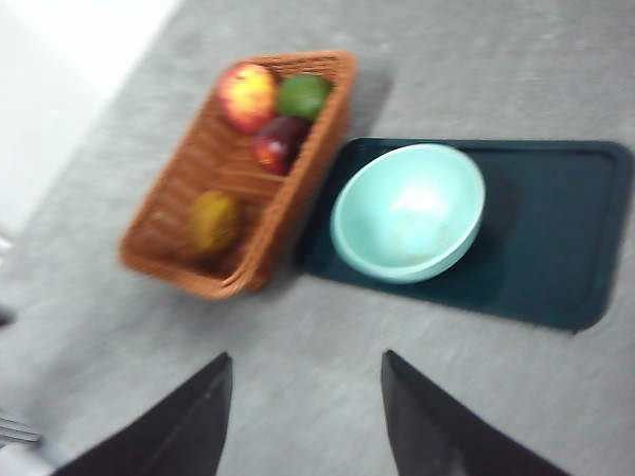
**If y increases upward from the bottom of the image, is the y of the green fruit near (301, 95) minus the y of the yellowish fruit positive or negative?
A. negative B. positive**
B

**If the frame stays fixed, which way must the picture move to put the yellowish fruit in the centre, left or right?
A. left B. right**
B

